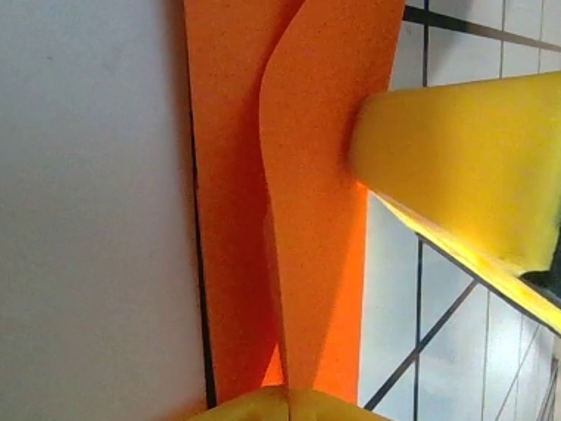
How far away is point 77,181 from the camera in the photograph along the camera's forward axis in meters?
0.067

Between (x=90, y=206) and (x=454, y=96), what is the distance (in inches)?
2.44

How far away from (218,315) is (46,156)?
0.039 metres

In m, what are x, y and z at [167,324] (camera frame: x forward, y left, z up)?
(0.083, 0.016, -0.016)

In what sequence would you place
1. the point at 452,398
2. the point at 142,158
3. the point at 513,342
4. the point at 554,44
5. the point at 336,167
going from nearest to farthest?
the point at 142,158
the point at 336,167
the point at 452,398
the point at 513,342
the point at 554,44

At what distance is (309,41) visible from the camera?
9.6 cm

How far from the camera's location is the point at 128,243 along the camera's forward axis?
0.075 metres

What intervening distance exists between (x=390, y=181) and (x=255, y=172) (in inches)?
1.00

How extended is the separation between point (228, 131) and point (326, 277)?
0.037 meters

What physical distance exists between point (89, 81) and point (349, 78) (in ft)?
0.174

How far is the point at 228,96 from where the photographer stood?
85mm

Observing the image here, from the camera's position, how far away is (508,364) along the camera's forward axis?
0.336 m

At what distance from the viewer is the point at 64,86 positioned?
64 millimetres

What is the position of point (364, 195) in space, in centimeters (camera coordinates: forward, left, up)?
(11.9, -1.7, 0.3)

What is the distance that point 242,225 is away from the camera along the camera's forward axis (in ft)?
0.301

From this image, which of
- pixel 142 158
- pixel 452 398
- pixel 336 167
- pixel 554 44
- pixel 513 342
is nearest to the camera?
pixel 142 158

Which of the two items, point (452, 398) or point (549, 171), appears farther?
point (452, 398)

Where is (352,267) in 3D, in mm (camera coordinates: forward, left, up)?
(118, -15, -11)

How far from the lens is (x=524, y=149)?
3.56 inches

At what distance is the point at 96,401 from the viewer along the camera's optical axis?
73 mm

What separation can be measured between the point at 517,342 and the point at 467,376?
133mm

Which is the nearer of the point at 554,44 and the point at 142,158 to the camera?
the point at 142,158

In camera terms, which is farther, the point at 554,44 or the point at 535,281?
the point at 554,44
